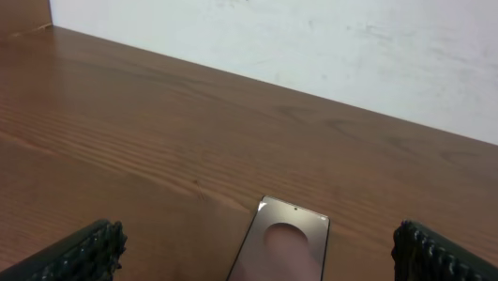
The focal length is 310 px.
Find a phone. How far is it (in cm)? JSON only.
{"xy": [277, 271], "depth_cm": 27.1}
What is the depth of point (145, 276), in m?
0.244
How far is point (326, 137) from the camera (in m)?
0.486
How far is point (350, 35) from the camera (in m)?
0.549
